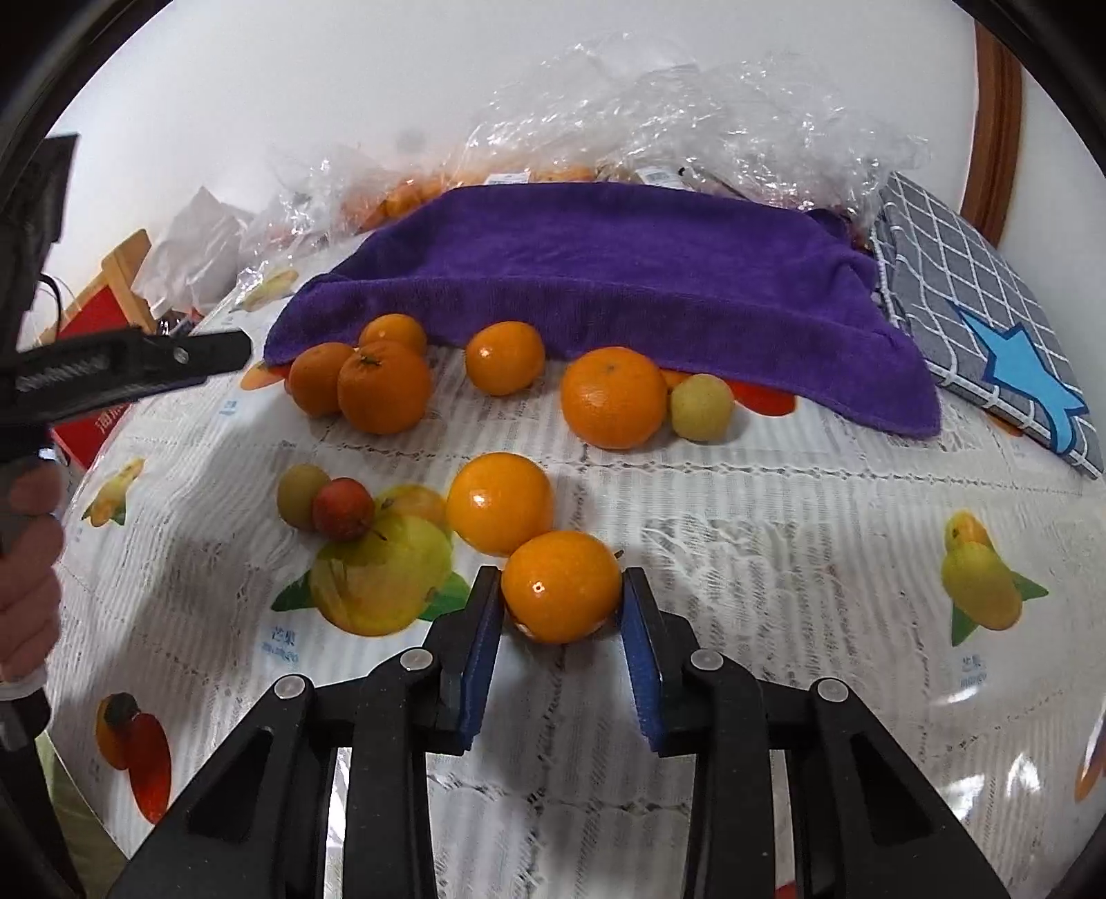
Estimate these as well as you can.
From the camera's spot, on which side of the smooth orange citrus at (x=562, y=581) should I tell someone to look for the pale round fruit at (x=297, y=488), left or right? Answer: left
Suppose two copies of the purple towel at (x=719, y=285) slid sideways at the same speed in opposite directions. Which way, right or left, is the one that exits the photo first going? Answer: right
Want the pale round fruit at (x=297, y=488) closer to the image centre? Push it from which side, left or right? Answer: left
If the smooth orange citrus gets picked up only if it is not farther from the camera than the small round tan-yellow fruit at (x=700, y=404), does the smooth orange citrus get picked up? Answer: yes
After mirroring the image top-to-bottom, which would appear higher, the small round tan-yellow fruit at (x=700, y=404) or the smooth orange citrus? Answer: the smooth orange citrus
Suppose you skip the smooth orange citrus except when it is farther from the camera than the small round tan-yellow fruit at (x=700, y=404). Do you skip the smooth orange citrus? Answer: yes
